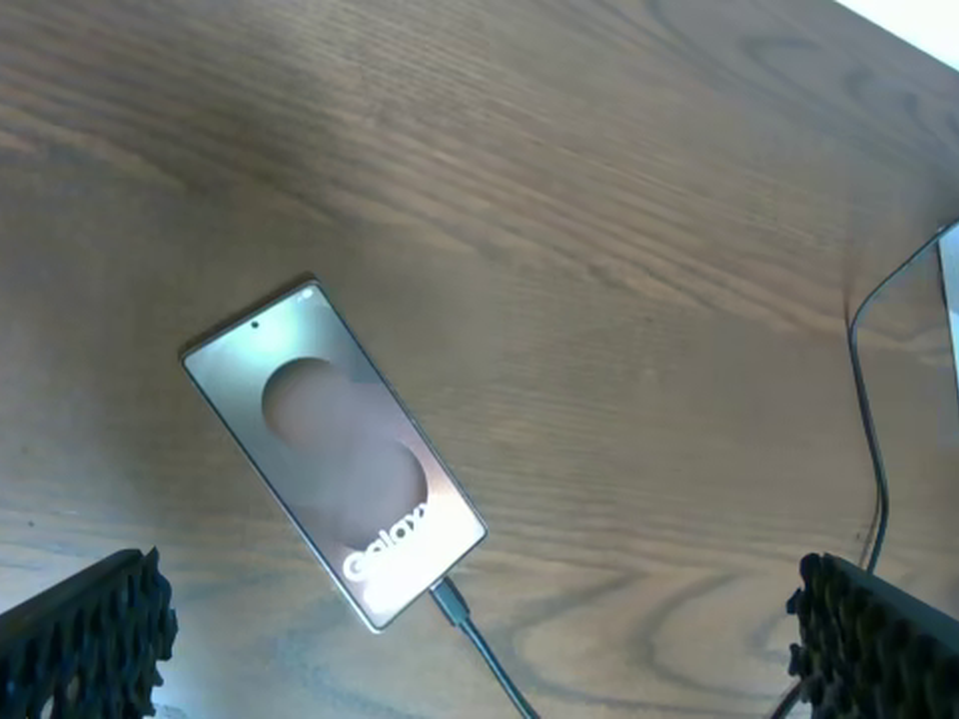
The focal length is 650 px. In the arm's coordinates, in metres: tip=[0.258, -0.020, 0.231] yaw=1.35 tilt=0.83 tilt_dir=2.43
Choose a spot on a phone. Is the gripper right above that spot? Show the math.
Phone: pixel (286, 378)
Going straight down, the gripper lands at: (256, 543)
Offset right in the picture ≈ 0.006 m
Offset up in the picture ≈ 0.079 m
Picture right, in the arm's axes = (cos(yaw), sin(yaw)) = (cos(1.35), sin(1.35)) = (0.219, 0.976)
Picture up, in the arm's axes = (-sin(yaw), cos(yaw)) = (-0.976, 0.219)
Move = offset right × picture right + offset up × picture up = 0.006 × (0.219, 0.976) + 0.079 × (-0.976, 0.219) = (-0.076, 0.023) m
Target = tip + move = (0.258, -0.020) + (-0.076, 0.023) = (0.182, 0.003) m
Length of the move = √((-0.076)² + 0.023²) = 0.079 m
Lined up (within 0.02 m)? 0.079 ≥ 0.02, so no
